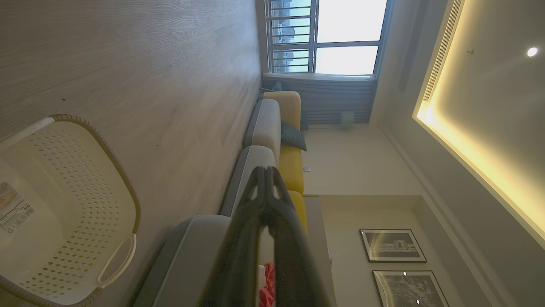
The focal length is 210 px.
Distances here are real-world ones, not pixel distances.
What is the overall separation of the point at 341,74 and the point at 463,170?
2787 millimetres

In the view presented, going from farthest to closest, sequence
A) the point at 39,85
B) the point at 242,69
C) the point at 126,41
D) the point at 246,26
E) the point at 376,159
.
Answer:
the point at 376,159, the point at 246,26, the point at 242,69, the point at 126,41, the point at 39,85

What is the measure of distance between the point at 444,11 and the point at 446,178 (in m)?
2.404

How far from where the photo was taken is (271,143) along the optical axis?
2143 millimetres

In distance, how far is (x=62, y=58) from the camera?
1.465 feet

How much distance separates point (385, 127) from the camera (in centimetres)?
439.4

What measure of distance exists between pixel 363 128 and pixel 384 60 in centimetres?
134.4

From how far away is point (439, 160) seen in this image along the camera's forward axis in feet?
9.533

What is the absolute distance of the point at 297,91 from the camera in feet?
13.283

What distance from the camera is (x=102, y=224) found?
1.486 ft

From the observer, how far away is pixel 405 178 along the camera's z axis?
303.4 centimetres

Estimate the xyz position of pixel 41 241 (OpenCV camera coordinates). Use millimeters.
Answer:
(-450, 187, 384)

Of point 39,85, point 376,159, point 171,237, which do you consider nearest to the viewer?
point 39,85

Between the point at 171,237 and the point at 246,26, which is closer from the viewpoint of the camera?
the point at 171,237

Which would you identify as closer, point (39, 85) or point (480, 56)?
point (39, 85)

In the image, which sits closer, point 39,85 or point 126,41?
point 39,85

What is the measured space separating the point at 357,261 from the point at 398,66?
357.6 centimetres

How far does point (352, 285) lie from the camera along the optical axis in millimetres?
2145

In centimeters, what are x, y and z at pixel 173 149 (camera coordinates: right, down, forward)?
(-41.8, 1.3, 89.3)

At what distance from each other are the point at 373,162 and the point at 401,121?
4.003 feet

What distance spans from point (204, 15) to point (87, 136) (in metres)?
1.162

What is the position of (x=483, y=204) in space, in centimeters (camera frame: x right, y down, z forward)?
(238.3, 65.1, 219.8)

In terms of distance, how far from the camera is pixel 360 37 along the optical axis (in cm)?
404.8
